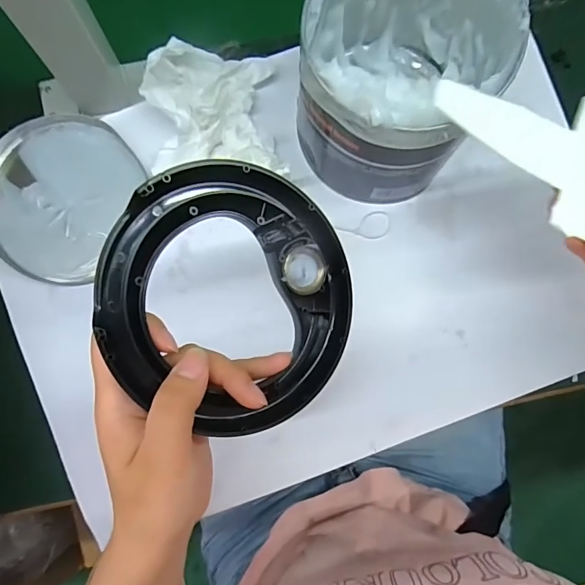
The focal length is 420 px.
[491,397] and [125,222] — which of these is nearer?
[125,222]

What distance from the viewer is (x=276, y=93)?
37.0 cm

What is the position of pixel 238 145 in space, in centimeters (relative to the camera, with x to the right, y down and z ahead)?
(-4.1, -10.8, 34.2)

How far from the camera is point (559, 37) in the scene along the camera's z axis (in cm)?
38.8

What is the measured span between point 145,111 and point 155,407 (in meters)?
0.254

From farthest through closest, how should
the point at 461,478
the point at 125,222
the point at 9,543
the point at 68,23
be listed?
the point at 9,543, the point at 461,478, the point at 68,23, the point at 125,222

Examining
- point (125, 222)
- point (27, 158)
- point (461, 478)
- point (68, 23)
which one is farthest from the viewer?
point (461, 478)

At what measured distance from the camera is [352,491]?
1.228ft

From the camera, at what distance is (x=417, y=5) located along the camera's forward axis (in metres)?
0.339

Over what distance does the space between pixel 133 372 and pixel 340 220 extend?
217 millimetres

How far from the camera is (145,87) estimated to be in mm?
337

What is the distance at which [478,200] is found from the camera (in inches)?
14.12

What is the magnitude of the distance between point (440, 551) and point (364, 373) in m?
0.137

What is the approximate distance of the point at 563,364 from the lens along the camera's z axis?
33.4 cm

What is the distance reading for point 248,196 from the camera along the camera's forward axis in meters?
0.219

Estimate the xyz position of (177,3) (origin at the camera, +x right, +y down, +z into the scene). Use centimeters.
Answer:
(-20.6, -50.8, 85.1)

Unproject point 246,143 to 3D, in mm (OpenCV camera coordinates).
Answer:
(-35, -109, 343)

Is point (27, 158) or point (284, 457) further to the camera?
point (27, 158)

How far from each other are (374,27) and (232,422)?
0.317 m

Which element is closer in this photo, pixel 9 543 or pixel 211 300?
pixel 211 300

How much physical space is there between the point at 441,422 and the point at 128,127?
0.339m

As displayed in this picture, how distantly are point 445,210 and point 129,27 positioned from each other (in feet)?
2.427

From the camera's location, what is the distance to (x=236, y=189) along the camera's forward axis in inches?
8.56
